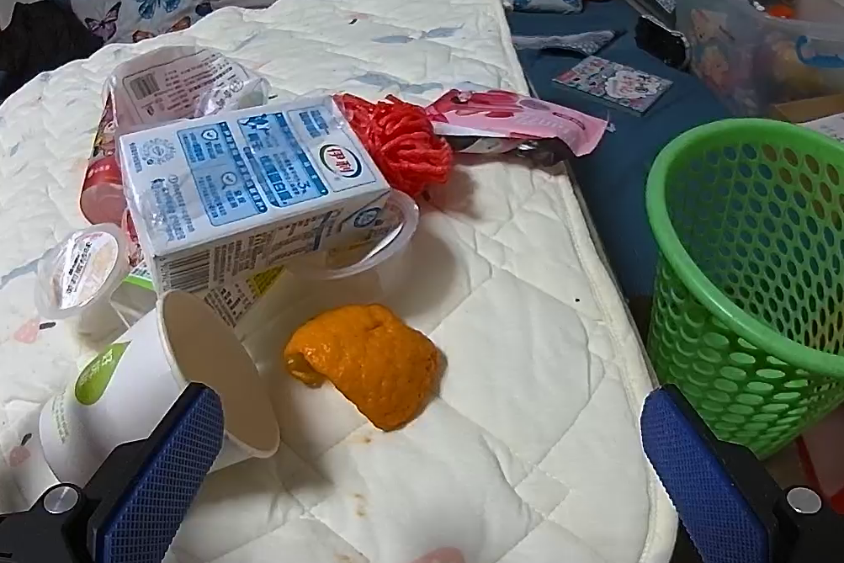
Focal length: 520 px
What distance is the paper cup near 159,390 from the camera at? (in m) About 0.145 metres from the camera.
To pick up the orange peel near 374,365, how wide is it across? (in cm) About 6.2 centimetres.
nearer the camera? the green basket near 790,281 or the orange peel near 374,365 Closer: the orange peel
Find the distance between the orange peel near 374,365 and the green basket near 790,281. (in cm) My estimate is 47.3 centimetres.
